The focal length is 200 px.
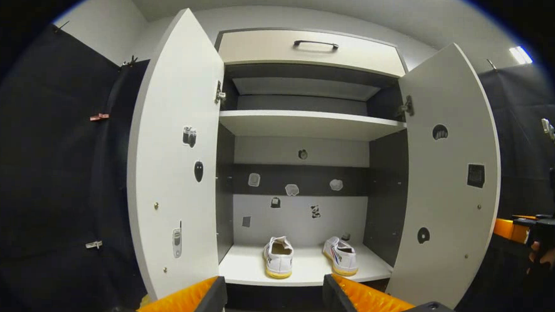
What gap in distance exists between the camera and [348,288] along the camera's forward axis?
0.332ft

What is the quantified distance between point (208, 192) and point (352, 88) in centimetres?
56.1

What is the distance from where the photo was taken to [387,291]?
1.184 feet

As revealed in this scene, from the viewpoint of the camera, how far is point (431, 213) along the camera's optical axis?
0.314 metres

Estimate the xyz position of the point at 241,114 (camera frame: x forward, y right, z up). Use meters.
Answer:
(0.472, -0.085, 0.114)

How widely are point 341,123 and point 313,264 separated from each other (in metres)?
0.449

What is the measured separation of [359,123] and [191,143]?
1.313 feet

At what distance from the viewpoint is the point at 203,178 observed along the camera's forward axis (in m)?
0.368

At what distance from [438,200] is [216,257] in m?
0.513

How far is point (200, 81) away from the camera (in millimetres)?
339

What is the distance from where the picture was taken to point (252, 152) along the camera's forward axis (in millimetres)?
702

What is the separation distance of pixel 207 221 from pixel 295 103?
54.4 centimetres

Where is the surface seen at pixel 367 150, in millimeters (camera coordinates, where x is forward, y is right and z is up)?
(700, 337, 34)

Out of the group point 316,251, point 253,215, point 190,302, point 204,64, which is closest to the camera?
point 190,302

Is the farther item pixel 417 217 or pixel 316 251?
pixel 316 251

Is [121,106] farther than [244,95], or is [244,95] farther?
[121,106]

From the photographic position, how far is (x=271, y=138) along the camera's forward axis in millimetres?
709

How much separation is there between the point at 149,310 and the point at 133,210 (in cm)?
14.1

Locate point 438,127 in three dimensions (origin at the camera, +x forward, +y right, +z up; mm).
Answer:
(321, 337, 85)

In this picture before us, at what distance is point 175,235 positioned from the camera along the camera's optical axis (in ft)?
0.790

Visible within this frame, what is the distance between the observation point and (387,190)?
53.1 cm

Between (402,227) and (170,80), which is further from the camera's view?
(402,227)

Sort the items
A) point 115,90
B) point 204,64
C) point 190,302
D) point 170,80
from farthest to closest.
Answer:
point 115,90 → point 204,64 → point 170,80 → point 190,302
